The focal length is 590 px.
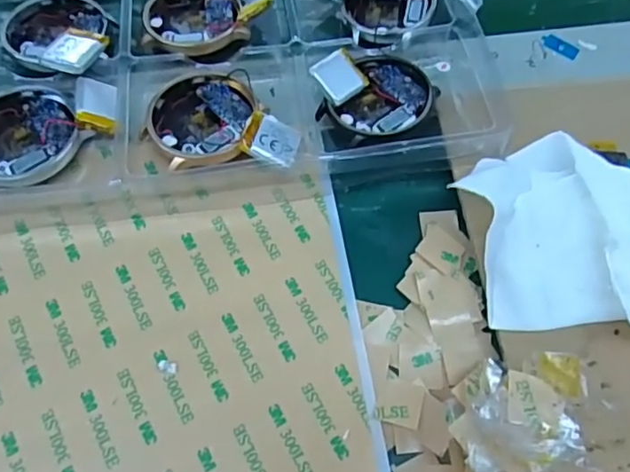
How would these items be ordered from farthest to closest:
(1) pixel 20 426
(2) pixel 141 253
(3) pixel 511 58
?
(3) pixel 511 58, (2) pixel 141 253, (1) pixel 20 426

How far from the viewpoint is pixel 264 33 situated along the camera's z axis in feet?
0.925

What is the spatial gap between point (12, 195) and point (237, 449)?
0.126m

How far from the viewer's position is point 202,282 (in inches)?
8.61

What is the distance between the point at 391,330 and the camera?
0.706 feet

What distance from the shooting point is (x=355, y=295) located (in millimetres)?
219

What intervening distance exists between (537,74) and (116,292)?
205 millimetres

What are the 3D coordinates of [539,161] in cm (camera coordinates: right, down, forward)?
(8.7, -2.9, 22.4)

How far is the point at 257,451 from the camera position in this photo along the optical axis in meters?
0.197

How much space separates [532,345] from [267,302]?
0.310ft

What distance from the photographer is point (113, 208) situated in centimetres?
22.9

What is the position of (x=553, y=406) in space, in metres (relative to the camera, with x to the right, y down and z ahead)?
(0.071, 0.051, 0.179)

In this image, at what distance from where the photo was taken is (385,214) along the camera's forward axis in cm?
23.4

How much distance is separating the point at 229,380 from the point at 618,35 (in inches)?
9.61

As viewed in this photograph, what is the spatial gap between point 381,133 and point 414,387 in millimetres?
97

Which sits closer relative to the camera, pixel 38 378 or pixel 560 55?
pixel 38 378

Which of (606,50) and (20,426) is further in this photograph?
(606,50)

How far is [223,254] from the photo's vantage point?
22.3 cm

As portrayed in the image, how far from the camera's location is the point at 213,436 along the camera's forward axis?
19.9 cm

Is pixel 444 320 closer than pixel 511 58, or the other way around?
pixel 444 320

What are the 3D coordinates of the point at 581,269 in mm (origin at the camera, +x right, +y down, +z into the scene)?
(96, 12, 212)

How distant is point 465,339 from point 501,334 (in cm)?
1.3

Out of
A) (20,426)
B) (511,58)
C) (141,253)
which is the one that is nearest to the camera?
(20,426)
